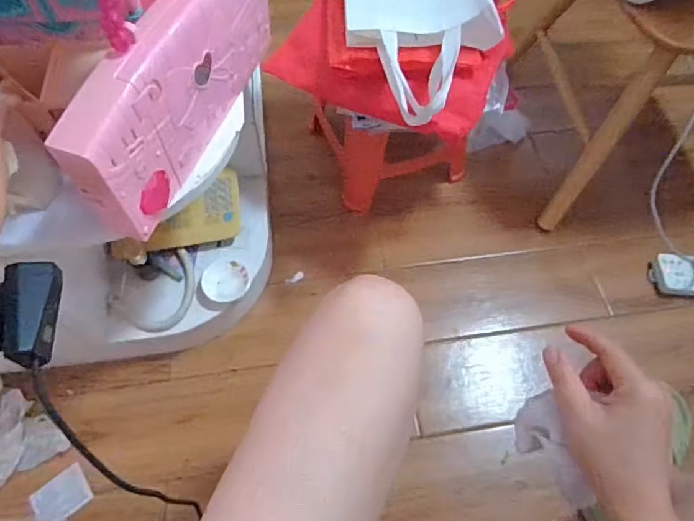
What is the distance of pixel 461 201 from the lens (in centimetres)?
103.1

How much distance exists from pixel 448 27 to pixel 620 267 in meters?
0.619

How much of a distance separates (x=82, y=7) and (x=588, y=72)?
1.437 metres

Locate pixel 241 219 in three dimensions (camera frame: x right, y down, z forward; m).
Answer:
(-0.188, -0.075, 0.868)

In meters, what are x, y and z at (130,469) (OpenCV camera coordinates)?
(-0.324, 0.309, 0.762)

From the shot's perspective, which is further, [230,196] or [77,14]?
[230,196]

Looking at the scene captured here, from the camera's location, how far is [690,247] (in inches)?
40.39

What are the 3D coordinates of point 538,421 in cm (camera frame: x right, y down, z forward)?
(15.1, 12.5, 39.2)

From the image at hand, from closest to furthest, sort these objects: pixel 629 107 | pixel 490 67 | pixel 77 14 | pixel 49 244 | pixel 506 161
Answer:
pixel 77 14 → pixel 49 244 → pixel 490 67 → pixel 629 107 → pixel 506 161

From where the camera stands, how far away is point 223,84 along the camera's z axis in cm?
55.6

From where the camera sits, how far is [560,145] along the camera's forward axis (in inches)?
42.63

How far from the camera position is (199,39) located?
18.82 inches

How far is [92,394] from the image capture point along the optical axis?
2.662 feet

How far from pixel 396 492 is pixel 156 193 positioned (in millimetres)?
584

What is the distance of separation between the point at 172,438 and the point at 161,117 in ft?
1.771

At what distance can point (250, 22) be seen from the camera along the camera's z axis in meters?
0.570

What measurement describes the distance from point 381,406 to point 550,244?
2.392 ft

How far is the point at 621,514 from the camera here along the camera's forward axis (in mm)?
331

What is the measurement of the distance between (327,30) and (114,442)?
707 mm

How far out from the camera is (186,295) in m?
0.808

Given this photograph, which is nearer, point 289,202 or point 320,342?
point 320,342

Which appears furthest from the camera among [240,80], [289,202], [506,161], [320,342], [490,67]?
[506,161]
